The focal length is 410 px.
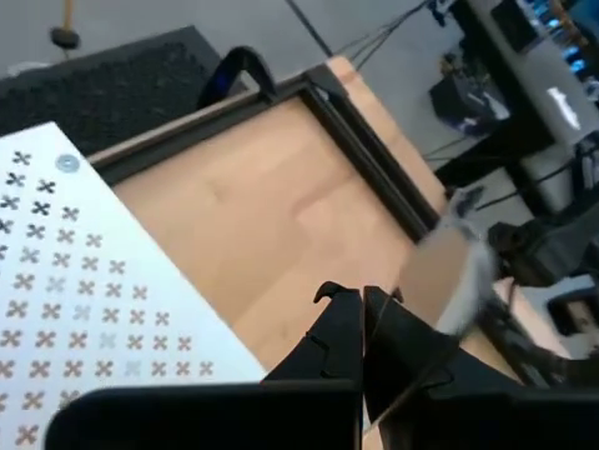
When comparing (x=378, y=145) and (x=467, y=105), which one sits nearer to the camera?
(x=378, y=145)

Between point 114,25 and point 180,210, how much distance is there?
4.795 ft

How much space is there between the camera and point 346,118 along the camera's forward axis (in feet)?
1.86

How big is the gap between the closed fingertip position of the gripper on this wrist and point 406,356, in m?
0.04

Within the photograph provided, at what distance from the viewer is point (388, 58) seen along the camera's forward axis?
2695 mm

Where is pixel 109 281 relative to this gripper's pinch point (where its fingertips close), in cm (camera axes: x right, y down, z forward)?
(-10.0, 0.5, 7.3)

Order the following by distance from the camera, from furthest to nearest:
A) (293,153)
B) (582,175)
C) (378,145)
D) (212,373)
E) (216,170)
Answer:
(582,175) > (378,145) > (293,153) > (216,170) > (212,373)

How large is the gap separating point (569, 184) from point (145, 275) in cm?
99.8

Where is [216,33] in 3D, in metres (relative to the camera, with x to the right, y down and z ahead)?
(-0.367, -0.853, 1.822)

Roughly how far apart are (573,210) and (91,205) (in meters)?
0.55

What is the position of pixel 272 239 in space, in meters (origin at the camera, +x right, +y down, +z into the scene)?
(-0.027, 0.015, 0.419)

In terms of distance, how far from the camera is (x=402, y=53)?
285.6 cm

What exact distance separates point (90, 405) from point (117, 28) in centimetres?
177.8

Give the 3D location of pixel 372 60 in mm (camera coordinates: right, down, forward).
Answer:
(466, -1041, 2544)

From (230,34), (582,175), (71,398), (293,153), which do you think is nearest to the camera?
(71,398)

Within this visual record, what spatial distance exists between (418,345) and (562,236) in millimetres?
522

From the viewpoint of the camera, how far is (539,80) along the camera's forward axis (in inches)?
34.14

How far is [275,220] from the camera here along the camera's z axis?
43.2 centimetres

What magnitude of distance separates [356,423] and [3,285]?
171 mm

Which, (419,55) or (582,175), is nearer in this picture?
(582,175)

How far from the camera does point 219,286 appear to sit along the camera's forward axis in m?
0.36

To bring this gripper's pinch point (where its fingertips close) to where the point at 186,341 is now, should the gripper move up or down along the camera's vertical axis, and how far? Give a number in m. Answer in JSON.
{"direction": "down", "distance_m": 0.034}

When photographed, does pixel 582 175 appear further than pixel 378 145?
Yes

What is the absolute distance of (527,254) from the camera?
504 millimetres

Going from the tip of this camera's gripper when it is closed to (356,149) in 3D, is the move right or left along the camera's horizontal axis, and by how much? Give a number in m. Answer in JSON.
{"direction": "right", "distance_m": 0.061}

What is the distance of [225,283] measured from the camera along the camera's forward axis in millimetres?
368

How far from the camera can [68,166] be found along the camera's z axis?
191 mm
